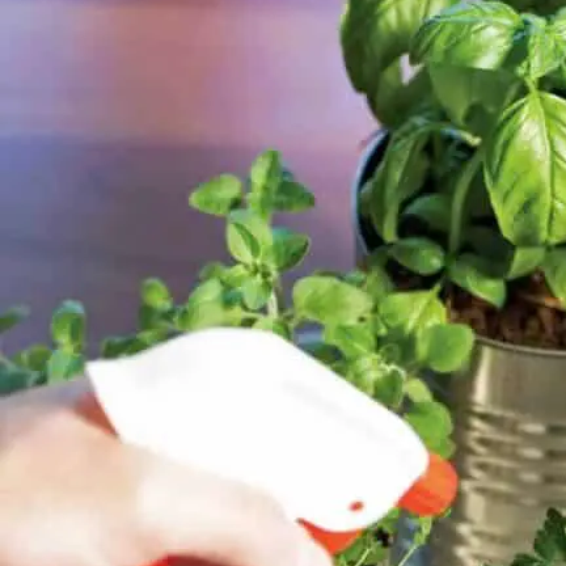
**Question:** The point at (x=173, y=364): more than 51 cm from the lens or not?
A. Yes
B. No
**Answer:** A

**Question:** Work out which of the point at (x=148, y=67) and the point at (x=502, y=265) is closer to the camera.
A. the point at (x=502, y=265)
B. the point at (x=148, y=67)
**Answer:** A

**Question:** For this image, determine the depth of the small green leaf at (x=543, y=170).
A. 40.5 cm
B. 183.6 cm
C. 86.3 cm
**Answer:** C

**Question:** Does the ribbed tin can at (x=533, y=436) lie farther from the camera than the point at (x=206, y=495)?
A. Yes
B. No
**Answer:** A

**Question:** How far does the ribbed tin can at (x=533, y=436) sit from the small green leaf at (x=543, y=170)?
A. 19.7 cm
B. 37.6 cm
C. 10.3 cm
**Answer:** C

